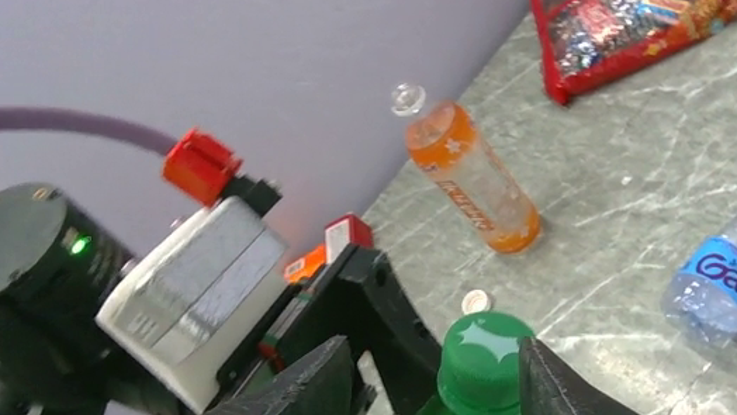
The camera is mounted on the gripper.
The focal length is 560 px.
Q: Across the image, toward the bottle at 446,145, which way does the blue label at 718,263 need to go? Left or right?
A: left
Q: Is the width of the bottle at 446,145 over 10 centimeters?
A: no
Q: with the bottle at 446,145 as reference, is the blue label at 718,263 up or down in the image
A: down
